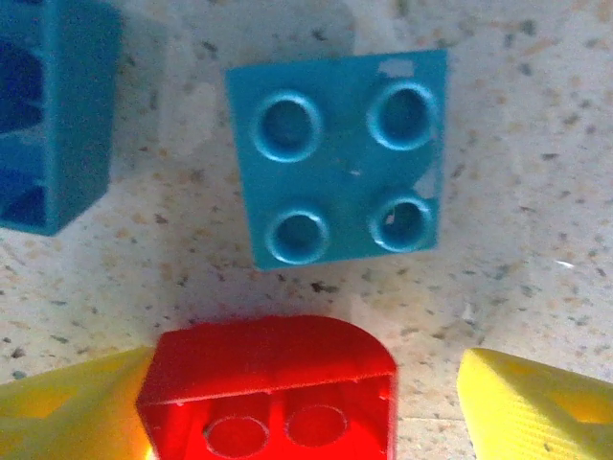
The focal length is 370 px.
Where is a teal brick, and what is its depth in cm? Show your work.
Position in the image: (340, 154)
Opposite edges: (240, 169), (443, 151)
Size in pixels = sqrt((443 - 240)**2 + (169 - 151)**2) = 204 px
Physical size ~ 3.0 cm
Depth = focal length * physical size / size in pixels = 370 * 3.0 / 204 = 5.4 cm
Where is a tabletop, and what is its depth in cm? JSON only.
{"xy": [536, 192], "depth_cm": 8.1}
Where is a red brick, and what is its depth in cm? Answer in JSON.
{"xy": [269, 368], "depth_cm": 7.2}
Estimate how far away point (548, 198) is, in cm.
8.2
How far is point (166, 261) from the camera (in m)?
0.08
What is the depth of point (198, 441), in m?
0.08
